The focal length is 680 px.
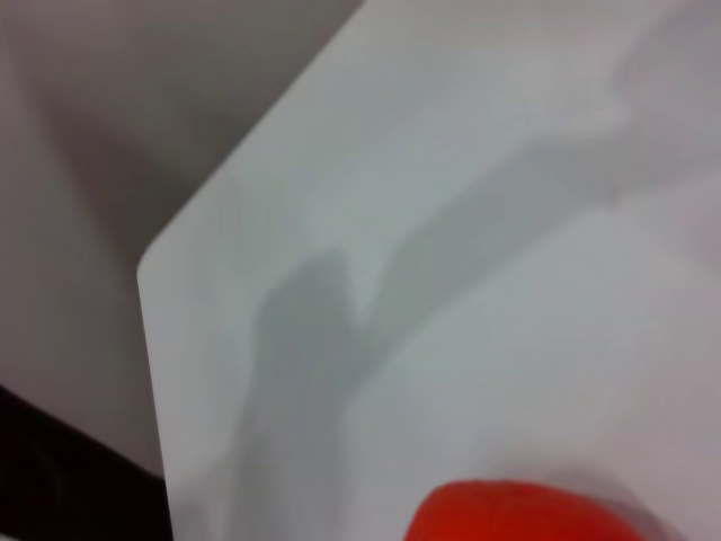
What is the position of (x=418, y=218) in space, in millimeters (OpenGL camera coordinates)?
(29, 32, -399)

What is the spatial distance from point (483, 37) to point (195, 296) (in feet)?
0.93

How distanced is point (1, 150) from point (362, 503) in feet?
4.33

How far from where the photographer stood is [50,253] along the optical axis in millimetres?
1480

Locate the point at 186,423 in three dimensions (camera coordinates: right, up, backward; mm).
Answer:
(-121, -101, -458)

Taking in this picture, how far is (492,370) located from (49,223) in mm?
1387

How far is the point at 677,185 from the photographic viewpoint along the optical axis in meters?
0.29

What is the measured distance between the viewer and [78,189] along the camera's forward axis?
1.49 m

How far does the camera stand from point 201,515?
401 millimetres

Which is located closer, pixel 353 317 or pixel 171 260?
pixel 353 317

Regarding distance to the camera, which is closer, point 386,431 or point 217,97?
point 386,431

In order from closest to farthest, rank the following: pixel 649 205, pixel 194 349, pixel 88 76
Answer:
pixel 649 205 → pixel 194 349 → pixel 88 76

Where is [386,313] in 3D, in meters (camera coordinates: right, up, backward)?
(0.010, -0.023, -0.379)

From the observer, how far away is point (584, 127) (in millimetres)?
345

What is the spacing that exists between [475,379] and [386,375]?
2.21 inches

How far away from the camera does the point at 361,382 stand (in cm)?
36.6

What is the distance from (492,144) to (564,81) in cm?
5.0

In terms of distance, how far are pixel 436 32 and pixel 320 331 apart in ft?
0.77

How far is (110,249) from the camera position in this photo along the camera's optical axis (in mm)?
1564

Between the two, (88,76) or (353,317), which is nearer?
(353,317)

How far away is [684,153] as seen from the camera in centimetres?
29.8

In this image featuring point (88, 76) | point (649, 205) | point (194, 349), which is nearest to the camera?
point (649, 205)

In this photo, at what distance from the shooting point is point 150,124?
1432 mm
